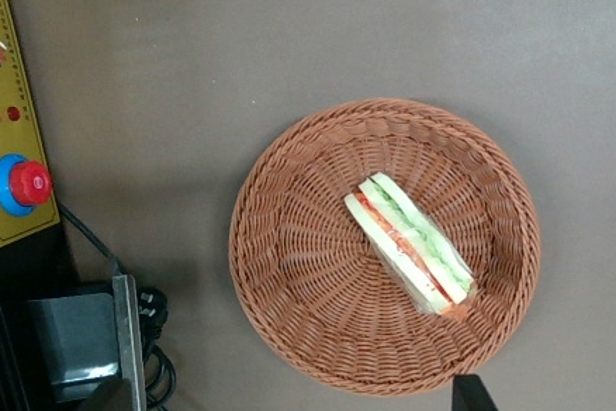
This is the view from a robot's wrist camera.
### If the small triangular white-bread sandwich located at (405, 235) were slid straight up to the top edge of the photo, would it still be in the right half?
Yes.

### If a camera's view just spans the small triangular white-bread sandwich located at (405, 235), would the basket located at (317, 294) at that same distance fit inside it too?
No.

